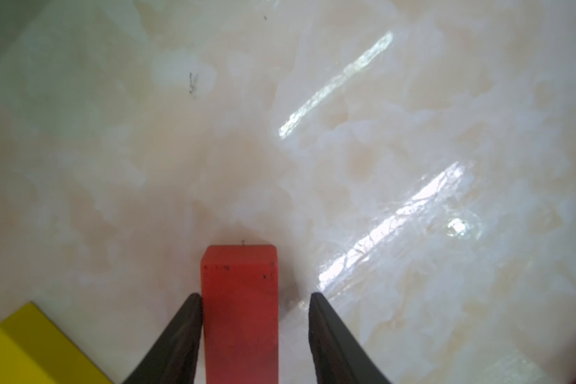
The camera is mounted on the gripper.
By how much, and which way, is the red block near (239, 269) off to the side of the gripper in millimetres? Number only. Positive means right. -7
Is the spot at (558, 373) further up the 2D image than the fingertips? no
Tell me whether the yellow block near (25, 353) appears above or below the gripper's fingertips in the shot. below
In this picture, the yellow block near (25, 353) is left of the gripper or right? left
